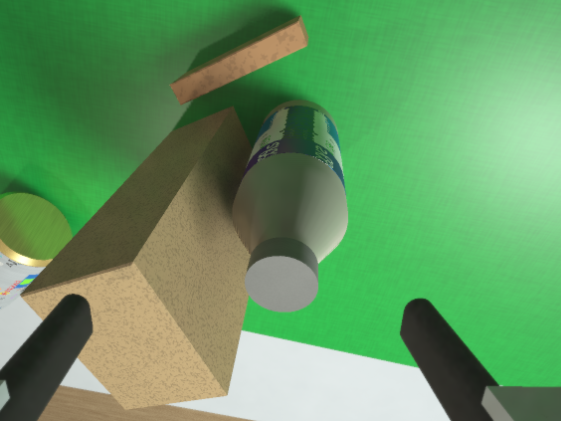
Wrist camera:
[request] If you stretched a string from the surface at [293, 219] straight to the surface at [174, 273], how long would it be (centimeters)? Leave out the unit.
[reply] 5.6
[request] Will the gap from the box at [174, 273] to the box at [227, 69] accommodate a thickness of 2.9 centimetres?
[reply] No.
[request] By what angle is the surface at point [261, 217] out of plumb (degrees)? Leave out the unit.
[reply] 27
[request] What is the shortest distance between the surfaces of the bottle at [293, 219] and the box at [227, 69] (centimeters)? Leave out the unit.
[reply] 3.3
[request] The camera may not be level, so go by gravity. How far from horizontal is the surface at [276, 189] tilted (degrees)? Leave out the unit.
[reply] 63
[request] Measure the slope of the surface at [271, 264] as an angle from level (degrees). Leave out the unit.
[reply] 0
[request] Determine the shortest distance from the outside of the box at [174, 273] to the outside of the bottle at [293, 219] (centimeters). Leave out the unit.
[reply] 0.6
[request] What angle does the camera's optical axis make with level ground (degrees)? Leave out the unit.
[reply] 59
